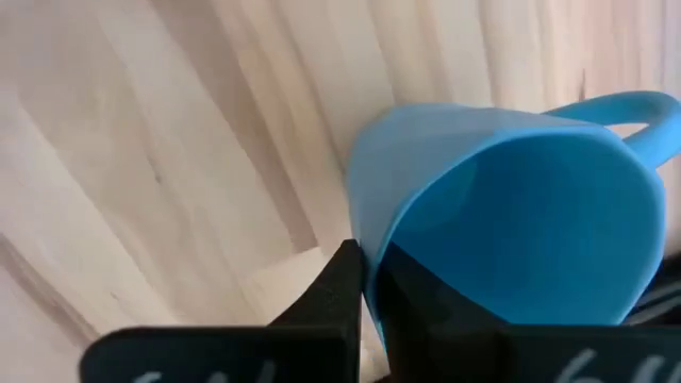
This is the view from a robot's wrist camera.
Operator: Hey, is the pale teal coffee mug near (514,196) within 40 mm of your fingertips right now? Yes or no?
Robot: no
